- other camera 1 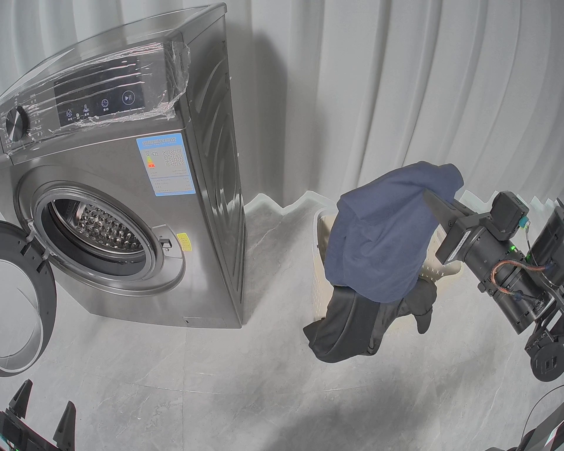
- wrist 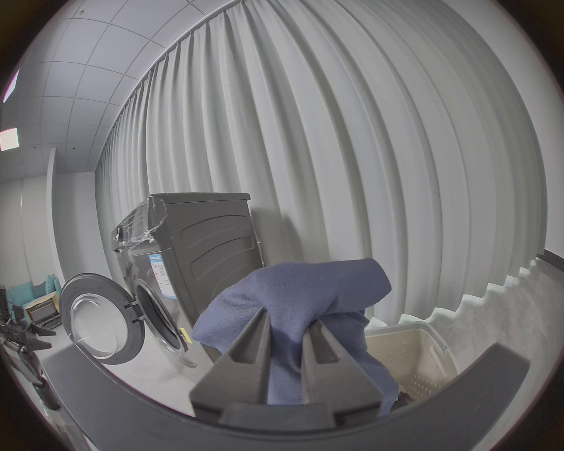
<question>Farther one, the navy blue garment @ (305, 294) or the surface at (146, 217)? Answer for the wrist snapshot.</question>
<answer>surface at (146, 217)</answer>
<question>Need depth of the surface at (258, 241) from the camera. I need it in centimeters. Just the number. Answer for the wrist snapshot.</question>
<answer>64.8</answer>
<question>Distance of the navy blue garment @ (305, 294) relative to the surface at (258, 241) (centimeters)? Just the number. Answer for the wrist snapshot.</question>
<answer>58.4</answer>
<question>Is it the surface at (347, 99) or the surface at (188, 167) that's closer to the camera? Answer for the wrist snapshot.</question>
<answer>surface at (347, 99)</answer>
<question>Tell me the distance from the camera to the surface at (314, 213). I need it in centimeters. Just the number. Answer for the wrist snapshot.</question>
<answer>72.8</answer>
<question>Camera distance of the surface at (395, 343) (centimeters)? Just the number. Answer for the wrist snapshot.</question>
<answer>32.2</answer>
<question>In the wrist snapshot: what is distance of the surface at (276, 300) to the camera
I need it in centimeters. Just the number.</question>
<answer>7.9</answer>
